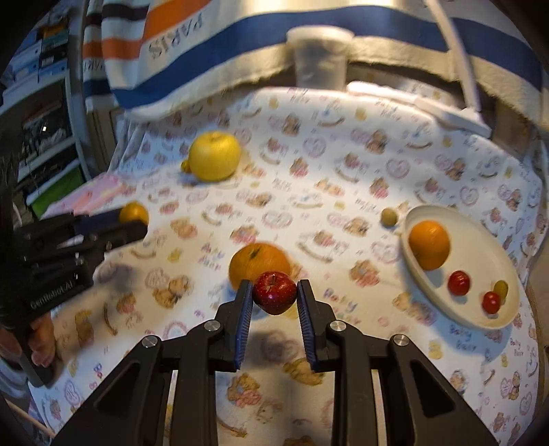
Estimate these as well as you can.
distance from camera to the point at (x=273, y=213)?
26.3 cm
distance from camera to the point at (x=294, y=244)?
22.1 cm
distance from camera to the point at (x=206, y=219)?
25.5 cm
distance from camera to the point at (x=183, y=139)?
40.2 cm
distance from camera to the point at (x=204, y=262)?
20.0 cm
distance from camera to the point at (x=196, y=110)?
35.1 cm
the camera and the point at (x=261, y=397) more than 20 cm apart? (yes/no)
no
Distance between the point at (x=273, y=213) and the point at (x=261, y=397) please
20.5 cm
